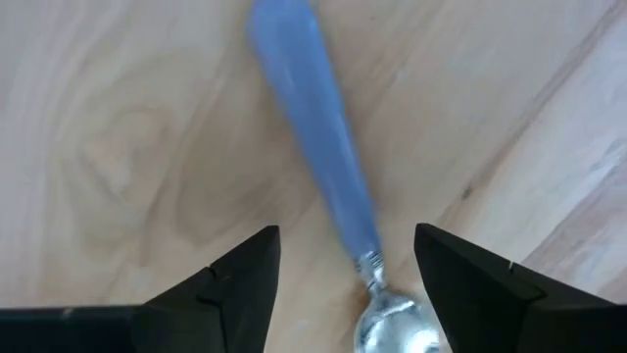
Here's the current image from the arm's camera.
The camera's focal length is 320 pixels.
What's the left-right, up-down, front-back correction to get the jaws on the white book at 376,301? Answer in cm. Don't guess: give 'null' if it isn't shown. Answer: null
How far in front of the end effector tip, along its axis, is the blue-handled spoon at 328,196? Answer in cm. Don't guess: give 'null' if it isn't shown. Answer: 0.7cm
